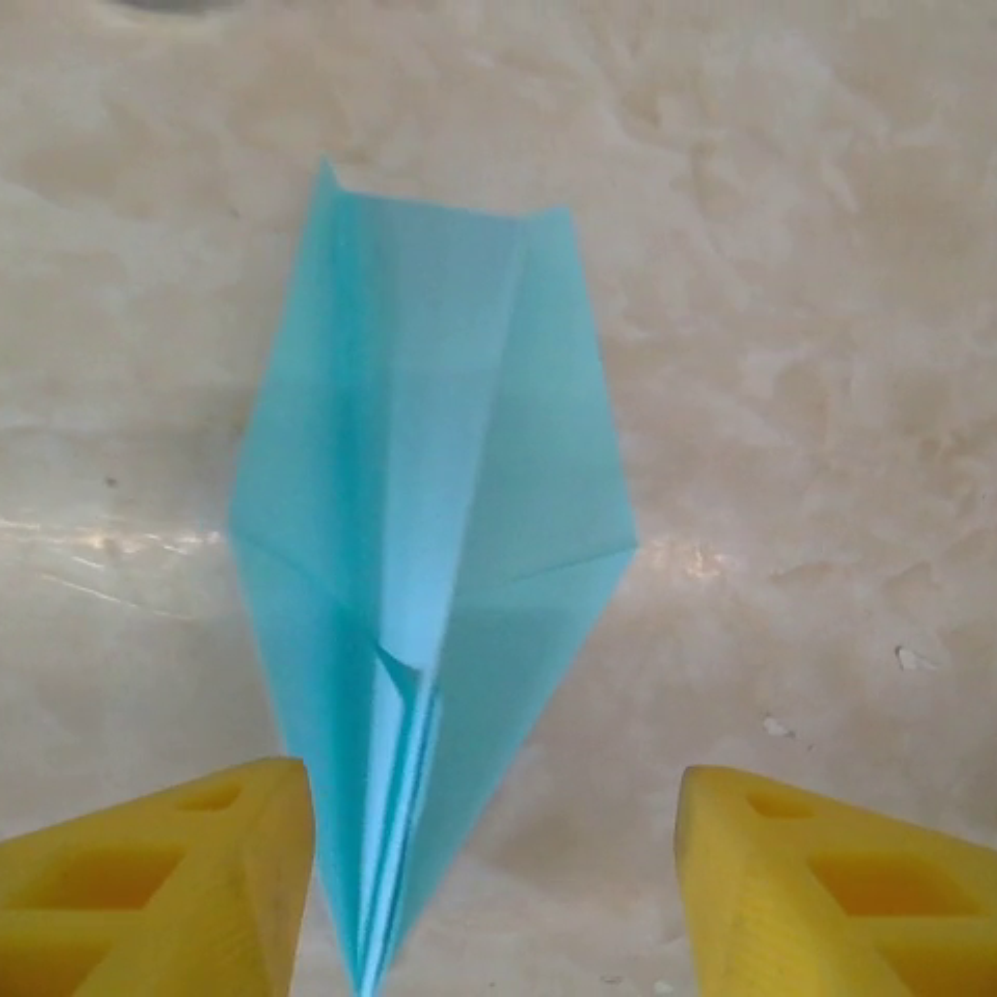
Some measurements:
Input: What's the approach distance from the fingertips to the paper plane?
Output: 4.7 inches.
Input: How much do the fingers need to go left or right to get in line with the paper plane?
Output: 0.7 inches to the left.
